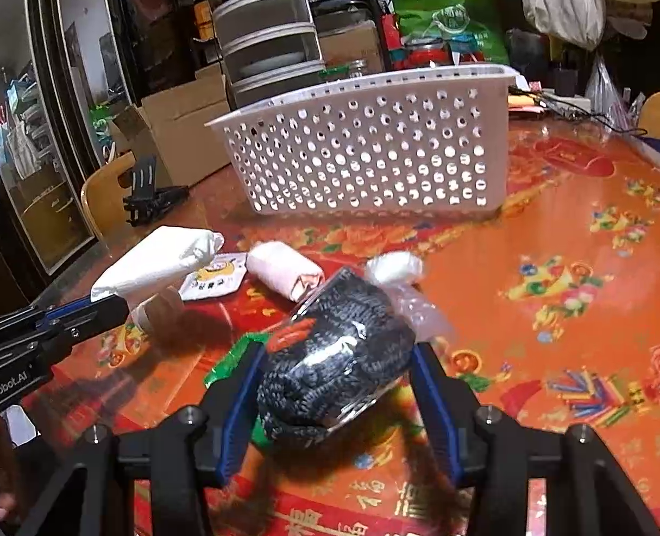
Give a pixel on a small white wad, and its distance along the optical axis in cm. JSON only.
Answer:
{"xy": [394, 267], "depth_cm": 20.7}

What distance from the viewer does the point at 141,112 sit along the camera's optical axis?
0.48 meters

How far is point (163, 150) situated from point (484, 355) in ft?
1.97

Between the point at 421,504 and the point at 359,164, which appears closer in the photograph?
the point at 421,504

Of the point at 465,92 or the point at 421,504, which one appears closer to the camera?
the point at 421,504

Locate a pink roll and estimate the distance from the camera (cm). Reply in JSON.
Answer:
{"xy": [283, 275], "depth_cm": 22.7}

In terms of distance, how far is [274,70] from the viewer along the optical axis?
665 millimetres

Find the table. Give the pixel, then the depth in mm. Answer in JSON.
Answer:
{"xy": [614, 297], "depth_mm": 159}

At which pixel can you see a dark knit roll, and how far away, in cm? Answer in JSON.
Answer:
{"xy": [337, 351], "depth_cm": 10.4}

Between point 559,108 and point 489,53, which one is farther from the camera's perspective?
point 489,53

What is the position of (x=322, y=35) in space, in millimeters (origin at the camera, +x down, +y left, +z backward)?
(-811, 33, -958)

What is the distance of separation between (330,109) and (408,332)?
20.5 cm

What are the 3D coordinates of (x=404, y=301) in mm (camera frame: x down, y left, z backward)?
(18, -41, -181)

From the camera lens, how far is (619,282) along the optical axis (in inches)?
6.56

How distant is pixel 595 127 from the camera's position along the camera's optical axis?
445 mm

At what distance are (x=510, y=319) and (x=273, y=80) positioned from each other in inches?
28.06

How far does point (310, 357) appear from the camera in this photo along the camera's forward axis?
0.336 feet

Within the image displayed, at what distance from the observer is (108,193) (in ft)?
2.08

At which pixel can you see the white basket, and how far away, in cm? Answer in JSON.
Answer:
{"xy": [381, 150], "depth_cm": 25.9}

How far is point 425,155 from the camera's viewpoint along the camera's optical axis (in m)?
0.25

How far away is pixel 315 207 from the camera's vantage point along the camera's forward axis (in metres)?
0.33

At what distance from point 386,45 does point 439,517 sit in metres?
1.30
